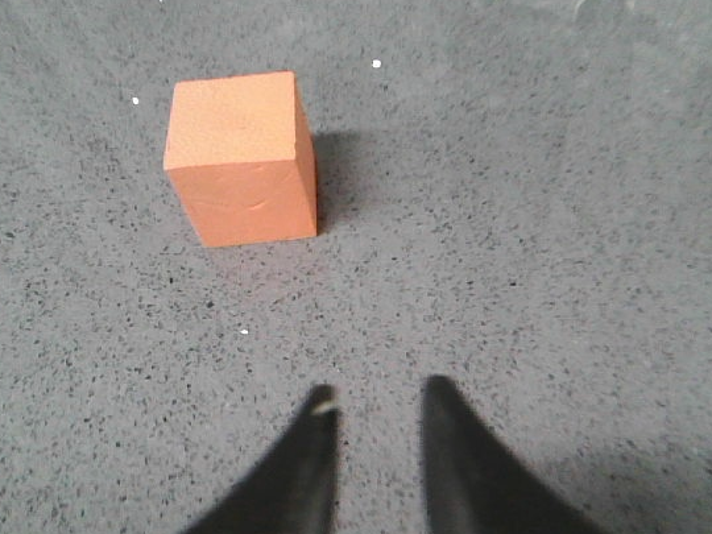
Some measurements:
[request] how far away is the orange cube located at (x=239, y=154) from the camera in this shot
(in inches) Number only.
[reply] 11.6
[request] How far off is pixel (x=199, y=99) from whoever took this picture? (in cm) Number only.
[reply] 31.8
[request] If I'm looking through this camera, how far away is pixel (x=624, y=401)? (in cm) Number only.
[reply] 27.5
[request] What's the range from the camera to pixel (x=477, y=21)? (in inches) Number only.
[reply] 16.8
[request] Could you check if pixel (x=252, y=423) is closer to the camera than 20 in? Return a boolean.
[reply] true
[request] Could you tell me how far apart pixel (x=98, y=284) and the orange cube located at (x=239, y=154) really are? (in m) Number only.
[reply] 0.108
